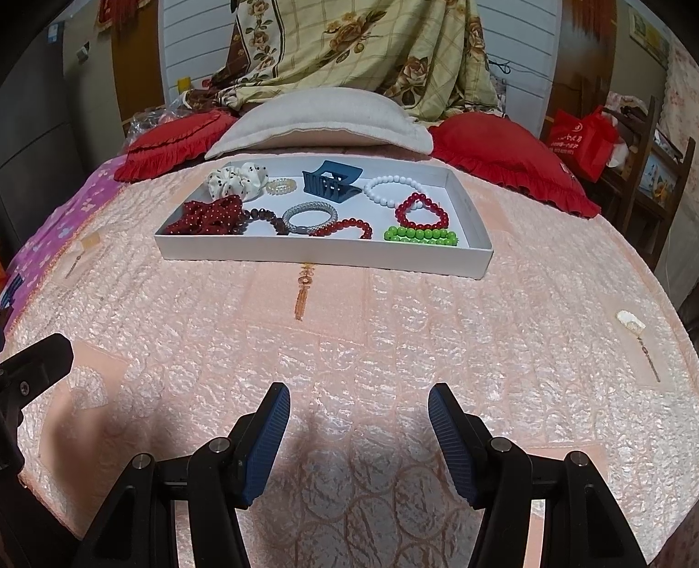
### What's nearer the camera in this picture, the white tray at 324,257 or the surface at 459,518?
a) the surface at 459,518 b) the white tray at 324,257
a

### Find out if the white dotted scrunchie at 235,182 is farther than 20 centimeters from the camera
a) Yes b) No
a

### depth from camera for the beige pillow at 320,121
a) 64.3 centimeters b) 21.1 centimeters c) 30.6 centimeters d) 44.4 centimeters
d

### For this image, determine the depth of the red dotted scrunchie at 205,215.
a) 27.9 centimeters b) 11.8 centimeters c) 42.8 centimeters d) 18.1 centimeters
a

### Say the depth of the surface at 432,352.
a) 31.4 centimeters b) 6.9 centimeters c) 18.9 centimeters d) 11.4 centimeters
c

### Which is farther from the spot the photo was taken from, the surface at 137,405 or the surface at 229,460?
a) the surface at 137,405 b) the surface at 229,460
a

